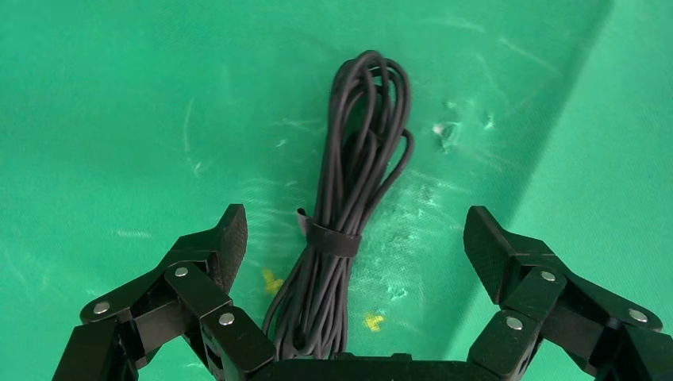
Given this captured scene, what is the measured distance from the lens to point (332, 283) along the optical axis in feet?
0.559

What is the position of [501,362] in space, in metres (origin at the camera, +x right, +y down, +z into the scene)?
(0.036, 0.036, 0.072)

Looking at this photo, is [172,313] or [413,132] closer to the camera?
[172,313]

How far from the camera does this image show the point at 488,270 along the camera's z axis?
13.3 centimetres

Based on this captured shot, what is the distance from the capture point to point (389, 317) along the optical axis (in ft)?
0.652

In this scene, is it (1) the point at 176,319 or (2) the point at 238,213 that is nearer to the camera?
(1) the point at 176,319

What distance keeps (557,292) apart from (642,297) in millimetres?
158

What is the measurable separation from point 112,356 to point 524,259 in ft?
0.396

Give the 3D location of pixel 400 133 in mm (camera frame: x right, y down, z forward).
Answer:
(34, -27, 165)

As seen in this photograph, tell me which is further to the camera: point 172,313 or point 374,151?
point 374,151

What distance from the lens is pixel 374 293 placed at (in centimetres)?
19.6

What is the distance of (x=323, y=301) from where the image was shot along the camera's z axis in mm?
172

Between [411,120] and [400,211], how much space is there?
5.0 cm

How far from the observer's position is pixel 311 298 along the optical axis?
0.173 metres

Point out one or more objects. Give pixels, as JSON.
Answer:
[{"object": "data cable", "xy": [354, 182]}]

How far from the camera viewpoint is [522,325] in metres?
0.083

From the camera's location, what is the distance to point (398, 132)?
164 millimetres

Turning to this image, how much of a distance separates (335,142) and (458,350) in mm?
143
